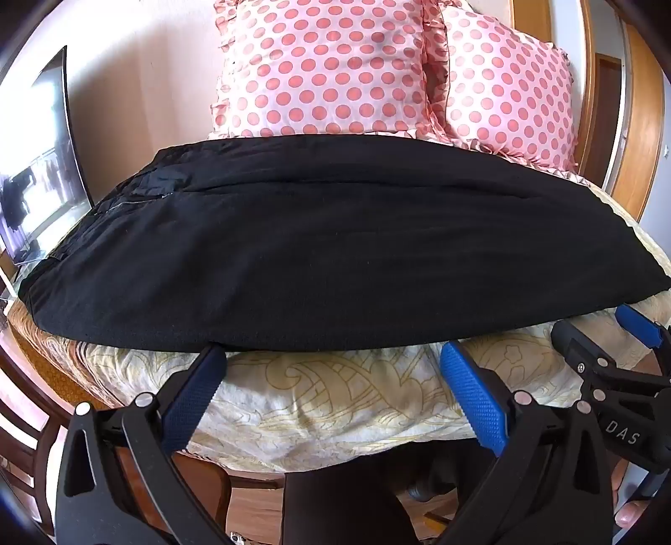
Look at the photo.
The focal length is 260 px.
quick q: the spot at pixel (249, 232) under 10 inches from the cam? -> Yes.
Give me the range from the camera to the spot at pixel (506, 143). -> Around 16.2 inches.
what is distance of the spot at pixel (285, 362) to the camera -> Around 4.5 inches.
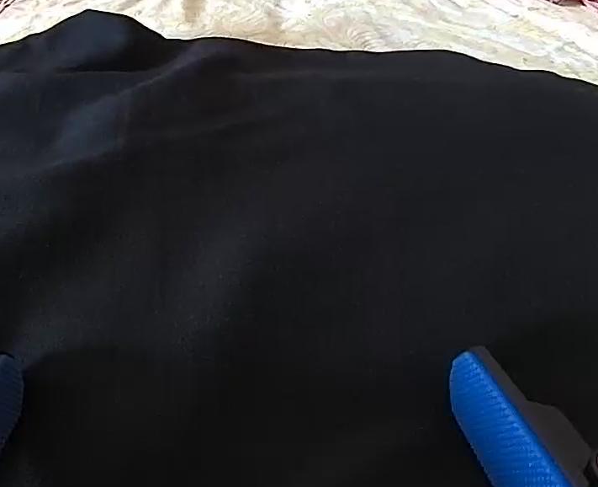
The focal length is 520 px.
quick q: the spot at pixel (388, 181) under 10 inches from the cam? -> Yes.
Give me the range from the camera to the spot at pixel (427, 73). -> Around 8.2 inches.
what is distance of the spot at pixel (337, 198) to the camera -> Around 6.2 inches.
